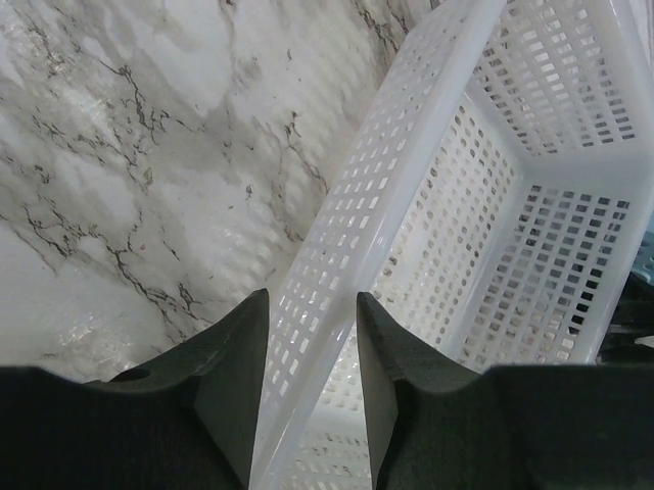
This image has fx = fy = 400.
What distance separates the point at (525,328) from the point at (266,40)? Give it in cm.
Around 28.3 cm.
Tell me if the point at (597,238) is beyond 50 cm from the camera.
no
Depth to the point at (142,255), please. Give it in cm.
Close to 20.6 cm.
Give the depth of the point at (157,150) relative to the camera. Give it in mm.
200 mm.
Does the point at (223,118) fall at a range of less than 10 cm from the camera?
no
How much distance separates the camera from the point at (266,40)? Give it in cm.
Roughly 22.1 cm from the viewpoint.
